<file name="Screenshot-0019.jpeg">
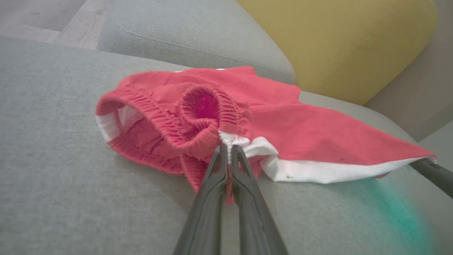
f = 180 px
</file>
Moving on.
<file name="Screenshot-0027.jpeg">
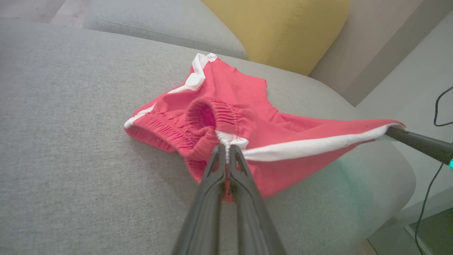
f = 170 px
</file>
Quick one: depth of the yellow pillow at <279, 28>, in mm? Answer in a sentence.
The distance from the camera to the yellow pillow at <279, 28> comes out to 641mm.
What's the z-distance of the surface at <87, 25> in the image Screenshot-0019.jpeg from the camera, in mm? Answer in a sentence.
Measured from the camera, the surface at <87, 25> in the image Screenshot-0019.jpeg is 942mm away.
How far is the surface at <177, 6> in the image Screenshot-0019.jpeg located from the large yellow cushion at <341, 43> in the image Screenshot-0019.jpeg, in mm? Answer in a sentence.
The straight-line distance between the surface at <177, 6> in the image Screenshot-0019.jpeg and the large yellow cushion at <341, 43> in the image Screenshot-0019.jpeg is 480mm.
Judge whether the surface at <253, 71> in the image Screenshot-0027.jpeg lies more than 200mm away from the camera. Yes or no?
yes
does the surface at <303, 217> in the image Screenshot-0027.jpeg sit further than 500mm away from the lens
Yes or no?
no
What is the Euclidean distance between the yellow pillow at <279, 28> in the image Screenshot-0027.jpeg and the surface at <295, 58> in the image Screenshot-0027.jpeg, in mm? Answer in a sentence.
The estimated distance from the surface at <295, 58> in the image Screenshot-0027.jpeg to the yellow pillow at <279, 28> in the image Screenshot-0027.jpeg is 143mm.
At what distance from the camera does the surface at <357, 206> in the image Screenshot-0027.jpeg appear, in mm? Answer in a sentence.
Measured from the camera, the surface at <357, 206> in the image Screenshot-0027.jpeg is 278mm away.
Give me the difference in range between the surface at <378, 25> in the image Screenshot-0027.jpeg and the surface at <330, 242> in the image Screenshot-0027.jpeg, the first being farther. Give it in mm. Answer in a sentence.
Relative to the surface at <330, 242> in the image Screenshot-0027.jpeg, the surface at <378, 25> in the image Screenshot-0027.jpeg is further back by 397mm.
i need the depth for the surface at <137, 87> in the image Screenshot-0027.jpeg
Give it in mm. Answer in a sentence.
The z-distance from the camera to the surface at <137, 87> in the image Screenshot-0027.jpeg is 237mm.
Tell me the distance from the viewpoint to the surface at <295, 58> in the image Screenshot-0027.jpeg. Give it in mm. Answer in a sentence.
The z-distance from the camera to the surface at <295, 58> in the image Screenshot-0027.jpeg is 721mm.
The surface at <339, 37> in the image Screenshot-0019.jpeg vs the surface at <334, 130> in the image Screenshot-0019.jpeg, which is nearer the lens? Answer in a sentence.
The surface at <339, 37> in the image Screenshot-0019.jpeg and the surface at <334, 130> in the image Screenshot-0019.jpeg differ in depth, and the closer of them is the surface at <334, 130> in the image Screenshot-0019.jpeg.
